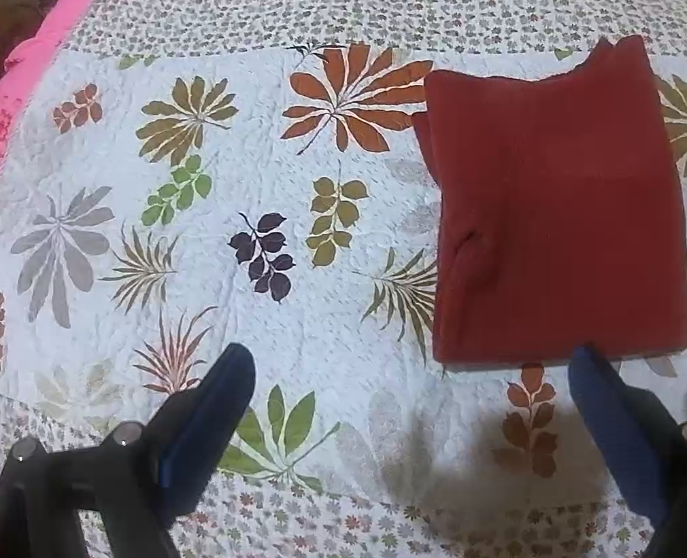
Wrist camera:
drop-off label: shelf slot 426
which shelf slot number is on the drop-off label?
The drop-off label says shelf slot 426.
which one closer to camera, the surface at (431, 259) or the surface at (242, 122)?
The surface at (431, 259)
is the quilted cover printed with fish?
No, with leaves.
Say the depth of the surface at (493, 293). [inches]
11.7 inches
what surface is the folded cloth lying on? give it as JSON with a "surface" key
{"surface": "patterned quilted cover"}
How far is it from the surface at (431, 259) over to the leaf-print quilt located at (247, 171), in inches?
8.5 inches
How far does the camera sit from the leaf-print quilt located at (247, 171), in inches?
16.8 inches
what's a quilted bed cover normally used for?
It's normally spread over a bed for warmth or decoration.
